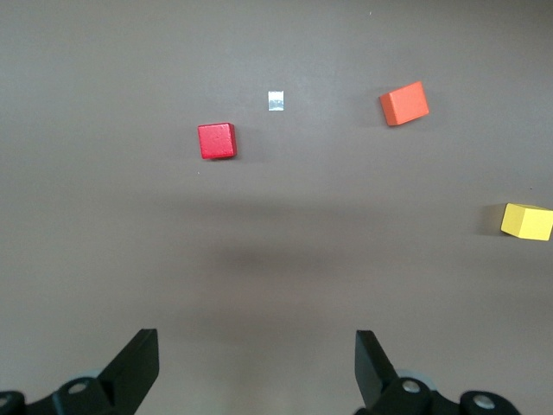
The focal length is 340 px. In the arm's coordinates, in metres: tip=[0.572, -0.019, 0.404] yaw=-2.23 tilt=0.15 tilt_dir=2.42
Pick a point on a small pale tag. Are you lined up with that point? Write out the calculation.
Small pale tag: at (276, 100)
Where the gripper would land: (275, 190)
Offset right in the image ≈ 0.006 m
Offset up in the image ≈ 0.144 m
Image right, in the arm's axes = (cos(yaw), sin(yaw)) = (cos(-2.23), sin(-2.23)) = (-0.612, -0.790)
Image up, in the arm's axes = (-sin(yaw), cos(yaw)) = (0.790, -0.612)
Move = offset right × image right + offset up × image up = 0.006 × (-0.612, -0.790) + 0.144 × (0.790, -0.612) = (0.110, -0.093) m
New position = tip + move = (0.572, -0.019) + (0.110, -0.093) = (0.682, -0.112) m
Length of the move = √(0.110² + (-0.093)²) = 0.144 m
Lined up (within 0.02 m)? 0.144 ≥ 0.02, so no
